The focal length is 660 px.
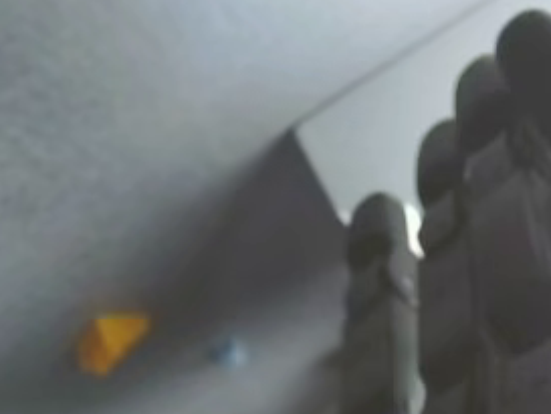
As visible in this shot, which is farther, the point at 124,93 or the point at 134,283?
the point at 134,283

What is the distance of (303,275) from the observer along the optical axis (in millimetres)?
457

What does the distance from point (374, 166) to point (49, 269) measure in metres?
0.163

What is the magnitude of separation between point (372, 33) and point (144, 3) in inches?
3.71

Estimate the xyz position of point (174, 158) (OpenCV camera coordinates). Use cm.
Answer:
(-4.2, -2.0, 30.9)

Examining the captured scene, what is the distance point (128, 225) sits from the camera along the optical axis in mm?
335

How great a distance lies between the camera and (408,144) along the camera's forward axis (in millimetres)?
289

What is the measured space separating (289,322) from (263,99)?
0.258m

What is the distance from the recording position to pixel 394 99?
29.9 cm

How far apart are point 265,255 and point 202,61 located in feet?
0.547

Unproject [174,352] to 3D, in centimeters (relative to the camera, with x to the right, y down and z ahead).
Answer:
(-7.1, 10.3, 48.1)

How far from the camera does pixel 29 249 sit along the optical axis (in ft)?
1.057

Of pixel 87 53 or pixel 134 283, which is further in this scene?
pixel 134 283

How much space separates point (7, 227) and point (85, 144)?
5.5 cm

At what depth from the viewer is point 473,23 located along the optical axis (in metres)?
0.295

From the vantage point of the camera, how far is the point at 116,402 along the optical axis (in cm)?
51.6

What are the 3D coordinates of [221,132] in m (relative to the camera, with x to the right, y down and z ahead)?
(-0.022, -0.031, 0.304)

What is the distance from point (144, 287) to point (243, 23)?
183 mm

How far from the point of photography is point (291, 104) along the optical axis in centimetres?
30.6

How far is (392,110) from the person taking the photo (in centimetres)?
29.7
